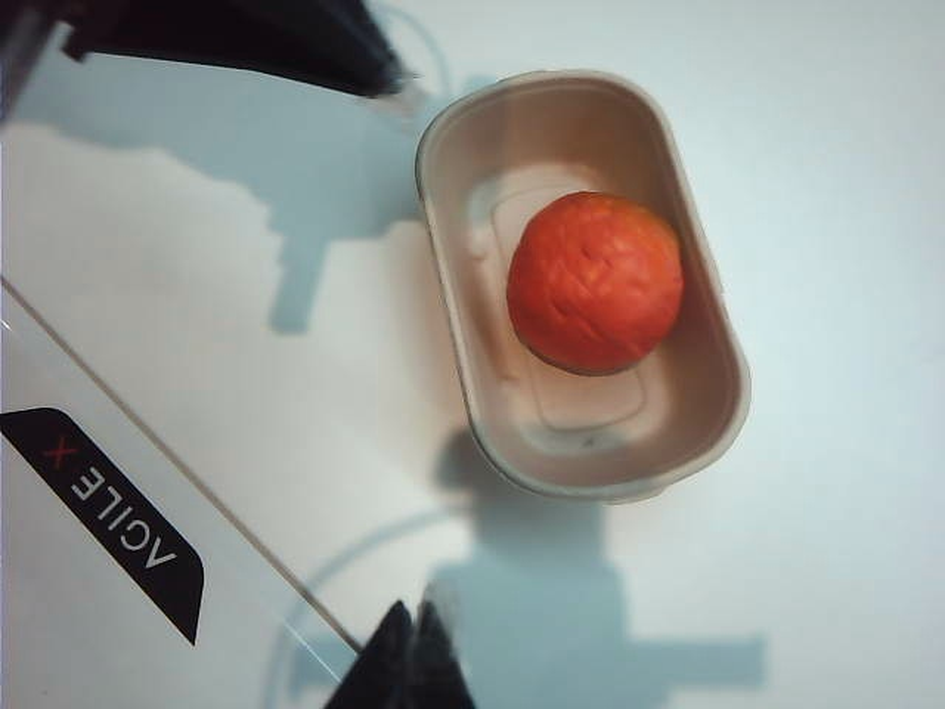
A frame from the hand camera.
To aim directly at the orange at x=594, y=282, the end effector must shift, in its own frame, down.
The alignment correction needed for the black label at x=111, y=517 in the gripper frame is 16.4 centimetres to the left and 14.5 centimetres down.
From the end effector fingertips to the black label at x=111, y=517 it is 27.1 centimetres.
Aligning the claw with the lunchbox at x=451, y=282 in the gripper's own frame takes 0.8 centimetres to the left and 4.2 centimetres down.
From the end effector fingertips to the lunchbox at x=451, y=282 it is 20.0 centimetres.
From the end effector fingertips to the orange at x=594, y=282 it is 18.2 centimetres.
